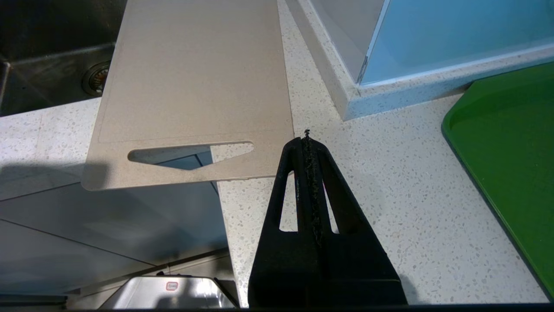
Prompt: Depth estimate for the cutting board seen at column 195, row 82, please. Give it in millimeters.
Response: 377 millimeters

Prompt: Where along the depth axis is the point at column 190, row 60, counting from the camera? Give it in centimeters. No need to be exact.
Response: 39 centimeters

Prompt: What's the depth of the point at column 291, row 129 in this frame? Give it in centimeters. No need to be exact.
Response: 34 centimeters

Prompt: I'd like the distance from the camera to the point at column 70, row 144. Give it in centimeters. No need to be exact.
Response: 34 centimeters

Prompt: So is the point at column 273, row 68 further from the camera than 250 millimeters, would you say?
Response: Yes

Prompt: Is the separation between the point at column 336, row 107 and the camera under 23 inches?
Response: Yes

